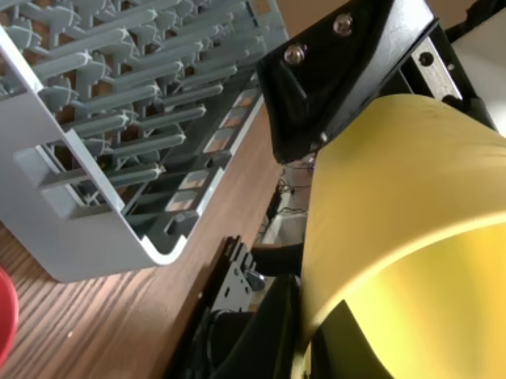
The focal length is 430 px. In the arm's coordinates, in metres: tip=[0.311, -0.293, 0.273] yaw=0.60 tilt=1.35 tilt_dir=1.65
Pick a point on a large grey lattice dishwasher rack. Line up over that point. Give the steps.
Large grey lattice dishwasher rack: pixel (77, 55)
Spot straight below the gripper: left of the image
Error right in the image ~ 0.048 m
Error up in the image ~ 0.185 m
Image right, in the arm's axes = (cos(yaw), sin(yaw)) = (cos(0.60), sin(0.60)) = (0.825, 0.565)
Image up, in the arm's axes = (-sin(yaw), cos(yaw)) = (-0.565, 0.825)
Move = error right * image right + error up * image up = 0.048 * (0.825, 0.565) + 0.185 * (-0.565, 0.825) = (-0.065, 0.180) m
Target = tip + move = (0.311, -0.293) + (-0.065, 0.180) = (0.246, -0.113) m
Distance to move = sqrt((-0.065)**2 + 0.180**2) = 0.191 m
Lined up before moving (within 0.02 m)? 0.191 >= 0.02, so no
